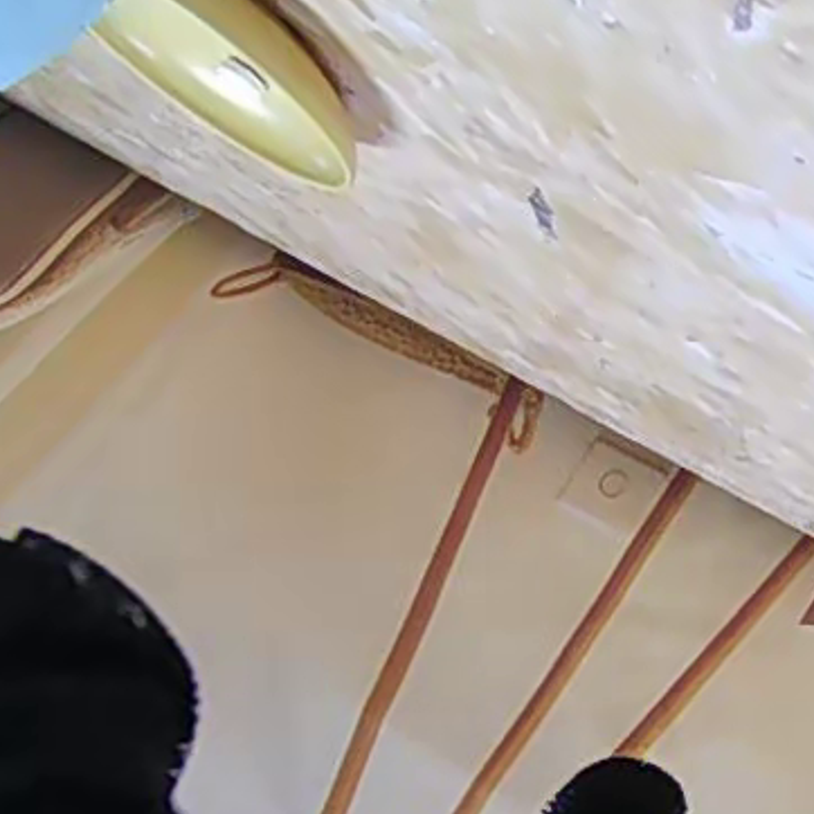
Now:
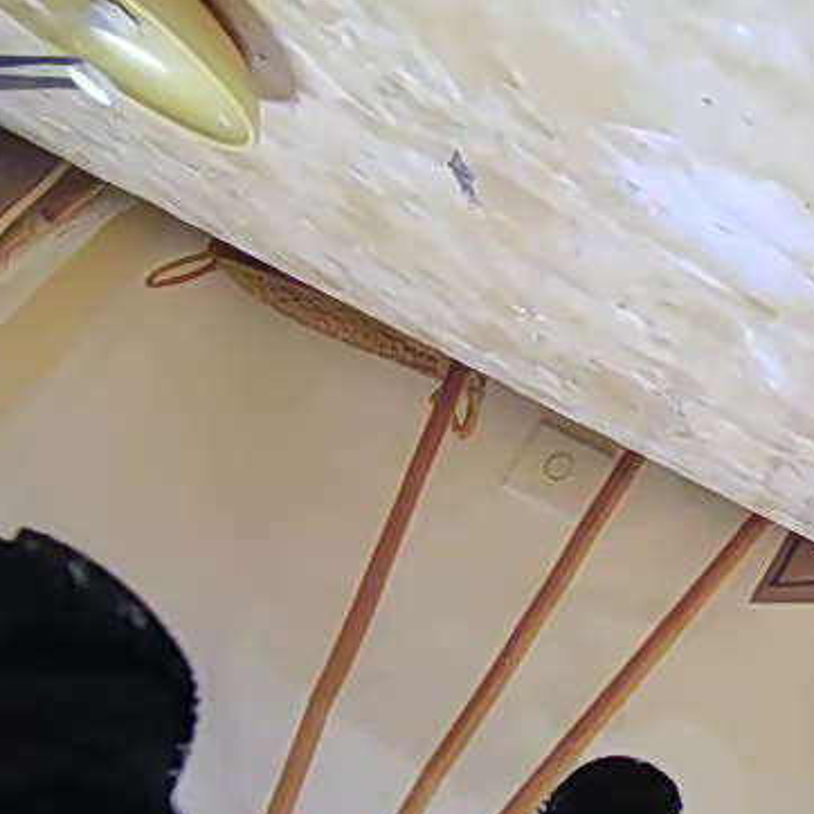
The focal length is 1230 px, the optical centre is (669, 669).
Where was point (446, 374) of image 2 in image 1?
[503, 389]
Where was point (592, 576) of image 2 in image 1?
[644, 593]
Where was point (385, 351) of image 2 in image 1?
[444, 365]
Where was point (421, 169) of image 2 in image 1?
[499, 203]
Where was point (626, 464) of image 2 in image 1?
[680, 483]
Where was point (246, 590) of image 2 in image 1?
[303, 597]
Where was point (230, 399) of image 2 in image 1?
[291, 408]
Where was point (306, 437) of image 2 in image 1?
[365, 447]
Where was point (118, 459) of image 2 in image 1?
[180, 466]
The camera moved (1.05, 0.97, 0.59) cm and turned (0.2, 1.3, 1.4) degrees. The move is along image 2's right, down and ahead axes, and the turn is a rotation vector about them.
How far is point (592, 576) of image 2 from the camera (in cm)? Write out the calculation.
Match in image 1: (644, 593)
Lens distortion: small
Corrected for the turn = (644, 593) rotated by (-0.2, -1.3, -1.4) degrees = (614, 598)
Parallax in x = 614 - 592 = 22 px
Pixels from centre = 614 - 669 = -55 px
Depth = (focal length · move right - pixels from centre · move ahead) / parallax = (1230 · 1.05 - (-55) · 0.59) / 22 = (1291.5 - (-32.45)) / 22 = 1323.95 / 22 = 60.2 cm
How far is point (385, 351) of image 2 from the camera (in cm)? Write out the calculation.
Match in image 1: (444, 365)
Lens distortion: small
Corrected for the turn = (444, 365) rotated by (-0.2, -1.3, -1.4) degrees = (408, 374)
Parallax in x = 408 - 385 = 23 px
Pixels from centre = 408 - 669 = -261 px
Depth = (focal length · move right - pixels from centre · move ahead) / parallax = (1230 · 1.05 - (-261) · 0.59) / 23 = (1291.5 - (-153.99)) / 23 = 1445.49 / 23 = 62.8 cm
